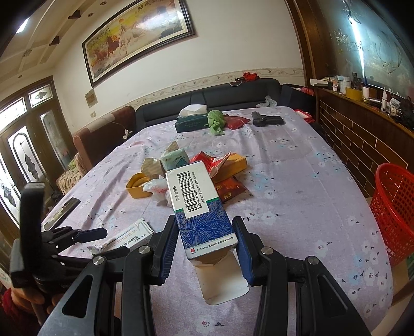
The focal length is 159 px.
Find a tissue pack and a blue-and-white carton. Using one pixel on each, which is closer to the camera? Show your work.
Tissue pack: at (175, 161), depth ≈ 31.3 cm
Blue-and-white carton: at (199, 203), depth ≈ 10.4 cm
Depths: 10.4 < 31.3
Closer: blue-and-white carton
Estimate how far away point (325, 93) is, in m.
0.759
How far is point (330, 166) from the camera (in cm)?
26.3
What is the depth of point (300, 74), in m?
1.258
